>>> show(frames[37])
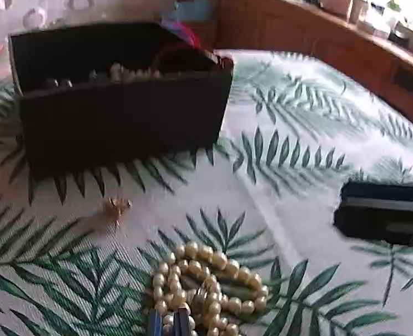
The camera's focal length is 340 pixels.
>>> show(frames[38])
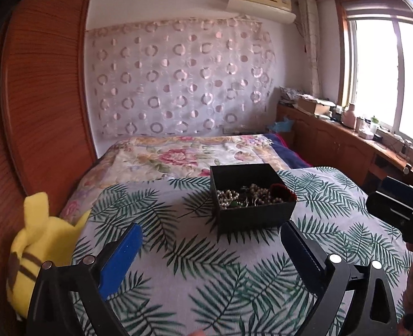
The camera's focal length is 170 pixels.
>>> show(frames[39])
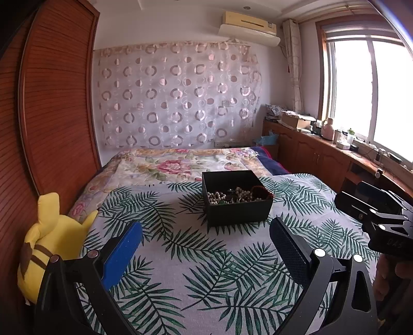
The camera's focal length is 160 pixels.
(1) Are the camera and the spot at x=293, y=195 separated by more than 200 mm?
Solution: yes
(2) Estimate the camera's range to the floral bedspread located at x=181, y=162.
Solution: 1287 mm
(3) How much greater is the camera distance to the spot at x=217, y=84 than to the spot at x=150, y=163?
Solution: 607 mm
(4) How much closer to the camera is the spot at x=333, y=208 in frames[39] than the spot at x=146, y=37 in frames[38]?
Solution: 1155 mm
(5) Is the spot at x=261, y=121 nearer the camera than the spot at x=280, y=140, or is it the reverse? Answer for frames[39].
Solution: the spot at x=280, y=140
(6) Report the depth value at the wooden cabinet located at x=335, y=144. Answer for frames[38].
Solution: 1217 mm
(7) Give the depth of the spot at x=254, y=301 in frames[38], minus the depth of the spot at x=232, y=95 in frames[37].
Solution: -157 mm
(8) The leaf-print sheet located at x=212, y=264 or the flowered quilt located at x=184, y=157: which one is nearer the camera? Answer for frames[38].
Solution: the leaf-print sheet
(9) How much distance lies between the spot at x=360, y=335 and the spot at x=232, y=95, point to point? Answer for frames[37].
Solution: 235 mm
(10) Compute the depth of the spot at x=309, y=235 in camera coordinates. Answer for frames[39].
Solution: 261 mm
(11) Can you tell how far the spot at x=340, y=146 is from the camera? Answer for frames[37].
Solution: 286 mm
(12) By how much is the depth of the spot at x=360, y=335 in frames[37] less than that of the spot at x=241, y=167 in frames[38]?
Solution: 203 mm
